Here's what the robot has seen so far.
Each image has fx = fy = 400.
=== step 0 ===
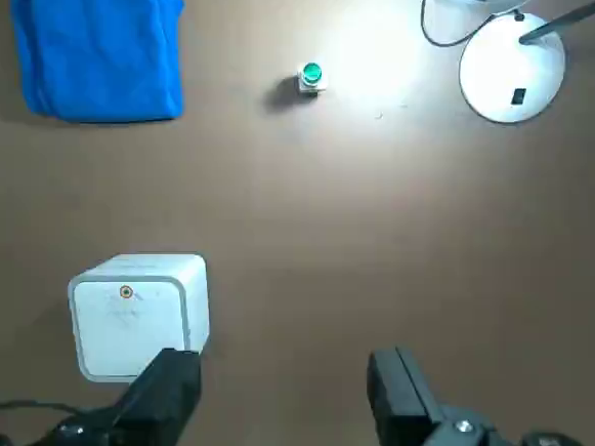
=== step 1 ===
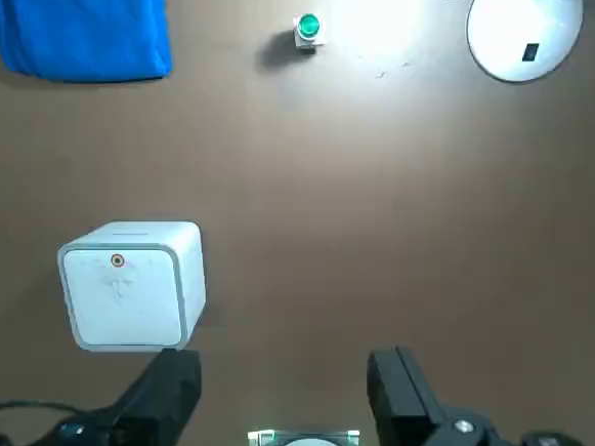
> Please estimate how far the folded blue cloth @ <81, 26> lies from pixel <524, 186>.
62 centimetres
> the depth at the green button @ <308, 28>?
44 centimetres
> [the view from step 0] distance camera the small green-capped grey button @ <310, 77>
47 centimetres
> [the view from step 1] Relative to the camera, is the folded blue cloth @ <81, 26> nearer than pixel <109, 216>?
yes
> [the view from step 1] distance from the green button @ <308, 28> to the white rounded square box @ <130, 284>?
37 centimetres
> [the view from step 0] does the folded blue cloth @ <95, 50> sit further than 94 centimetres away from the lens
no
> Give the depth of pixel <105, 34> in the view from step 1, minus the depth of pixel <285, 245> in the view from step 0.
-11 centimetres
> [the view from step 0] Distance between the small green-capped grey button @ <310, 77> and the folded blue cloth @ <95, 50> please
29 centimetres
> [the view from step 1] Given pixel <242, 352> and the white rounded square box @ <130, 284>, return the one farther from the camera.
pixel <242, 352>
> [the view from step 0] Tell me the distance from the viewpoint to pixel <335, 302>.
62 centimetres
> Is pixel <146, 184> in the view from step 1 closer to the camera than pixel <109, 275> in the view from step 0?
no
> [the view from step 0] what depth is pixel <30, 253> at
62 centimetres
